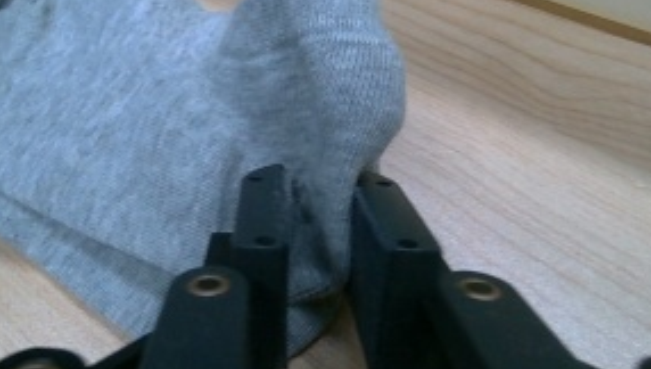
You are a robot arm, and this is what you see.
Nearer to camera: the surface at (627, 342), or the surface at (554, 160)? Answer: The surface at (627, 342).
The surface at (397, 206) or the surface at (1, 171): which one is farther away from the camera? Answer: The surface at (1, 171).
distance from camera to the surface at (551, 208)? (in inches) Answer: Approximately 4.6 in.
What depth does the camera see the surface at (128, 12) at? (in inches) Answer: Approximately 5.4 in.
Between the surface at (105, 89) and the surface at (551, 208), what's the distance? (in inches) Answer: Approximately 4.3 in.
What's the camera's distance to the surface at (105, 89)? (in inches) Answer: Approximately 4.8 in.
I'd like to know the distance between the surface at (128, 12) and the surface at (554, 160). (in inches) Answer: Approximately 4.7 in.
